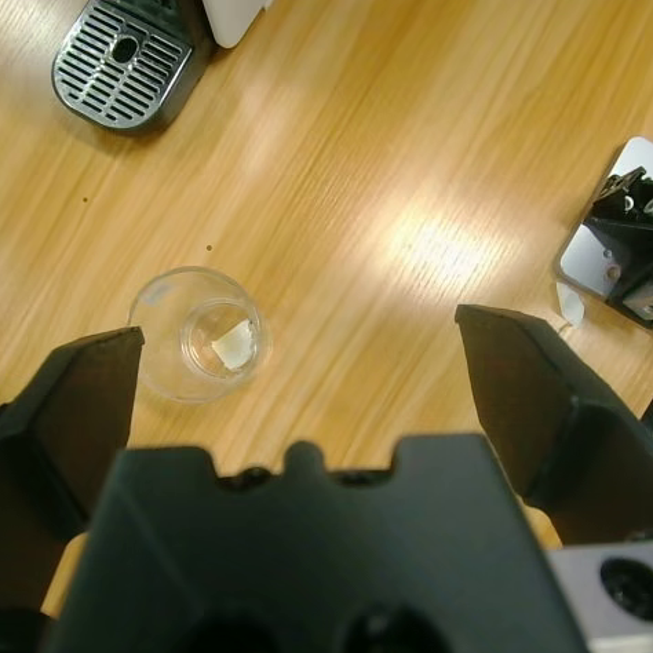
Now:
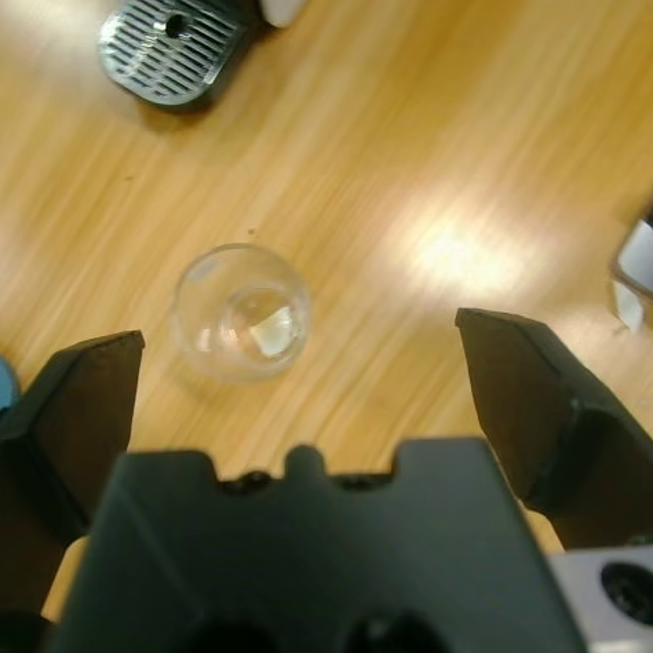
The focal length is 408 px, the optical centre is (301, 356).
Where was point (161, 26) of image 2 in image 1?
[112, 51]
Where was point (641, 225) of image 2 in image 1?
[579, 227]
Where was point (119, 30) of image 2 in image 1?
[70, 56]
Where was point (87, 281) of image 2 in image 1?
[48, 302]
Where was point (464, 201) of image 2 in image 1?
[413, 211]
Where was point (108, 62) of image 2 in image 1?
[60, 87]
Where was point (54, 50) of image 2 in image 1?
[7, 75]
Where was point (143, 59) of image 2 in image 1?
[95, 84]
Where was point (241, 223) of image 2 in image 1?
[199, 240]
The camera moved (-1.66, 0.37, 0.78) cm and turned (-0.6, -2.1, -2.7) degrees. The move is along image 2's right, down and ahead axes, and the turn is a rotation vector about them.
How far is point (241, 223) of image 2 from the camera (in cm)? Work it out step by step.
Same point in image 1: (199, 240)
Lens distortion: small
Without the rotation = (199, 240) rotated by (0.6, 2.1, 2.7) degrees = (220, 232)
Disparity in x = 220 - 241 = -21 px
Pixels from centre = 220 - 301 = -81 px
Depth = (focal length * move right - pixels from centre * move ahead) / disparity = (408 * (-1.66) - (-81) * 0.78) / (-21) = (-677.28 - (-63.18)) / (-21) = -614.1 / (-21) = 29.2 cm
